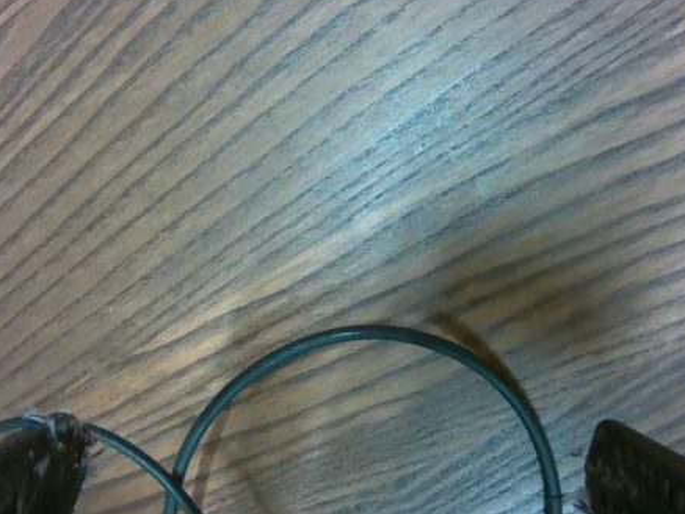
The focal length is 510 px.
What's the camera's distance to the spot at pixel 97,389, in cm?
About 17.1 centimetres.

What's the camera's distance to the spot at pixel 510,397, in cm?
About 14.1 centimetres.

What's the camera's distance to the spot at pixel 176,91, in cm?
About 15.8 centimetres.

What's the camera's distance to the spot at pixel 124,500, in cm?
About 17.2 centimetres.

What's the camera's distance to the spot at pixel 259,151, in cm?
About 15.3 centimetres.

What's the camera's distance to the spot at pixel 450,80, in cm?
About 14.0 centimetres.

